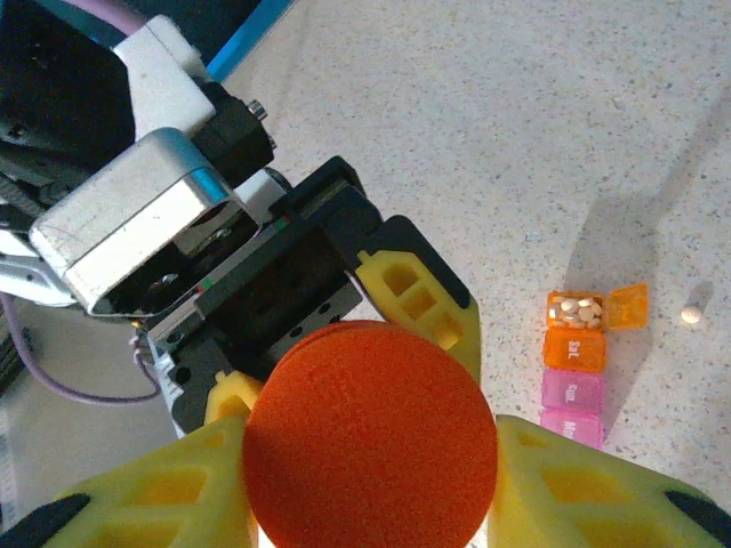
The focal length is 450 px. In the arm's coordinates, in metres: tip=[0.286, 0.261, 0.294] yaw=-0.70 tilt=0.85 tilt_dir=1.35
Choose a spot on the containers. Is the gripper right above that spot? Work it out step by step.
Containers: at (580, 363)
Spot straight below the gripper: (373, 444)
Gap right in the picture ≈ 0.028 m
Gap up in the picture ≈ 0.034 m
Picture right, in the arm's axes = (cos(yaw), sin(yaw)) = (cos(-0.70), sin(-0.70)) = (0.765, -0.644)
Picture up, in the arm's axes = (-sin(yaw), cos(yaw)) = (0.644, 0.765)
Move = gap right × picture right + gap up × picture up = 0.028 × (0.765, -0.644) + 0.034 × (0.644, 0.765) = (0.043, 0.008) m
Goal = tip + move = (0.286, 0.261) + (0.043, 0.008) = (0.329, 0.269) m
Length of the move = √(0.043² + 0.008²) = 0.044 m
Lined up (within 0.02 m)? 0.044 ≥ 0.02, so no
